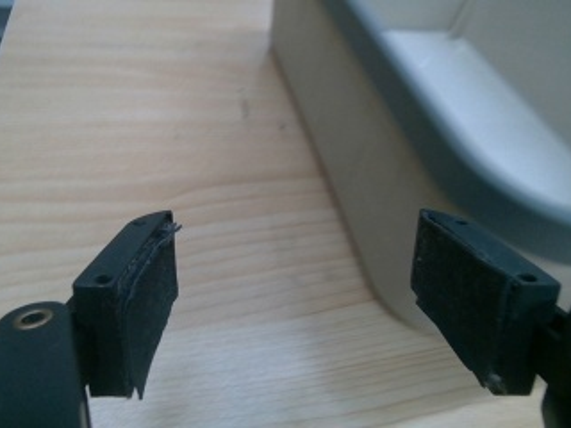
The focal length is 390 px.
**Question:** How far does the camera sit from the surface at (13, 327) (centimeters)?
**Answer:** 6.0 cm

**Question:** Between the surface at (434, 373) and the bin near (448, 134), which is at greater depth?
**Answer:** The surface at (434, 373)

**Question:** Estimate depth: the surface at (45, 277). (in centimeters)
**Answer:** 15.1 cm

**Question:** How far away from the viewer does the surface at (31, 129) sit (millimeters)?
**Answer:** 199 mm

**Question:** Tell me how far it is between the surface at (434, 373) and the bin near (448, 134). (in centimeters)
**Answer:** 10.1 cm

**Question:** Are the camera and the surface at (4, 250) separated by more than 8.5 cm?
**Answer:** Yes

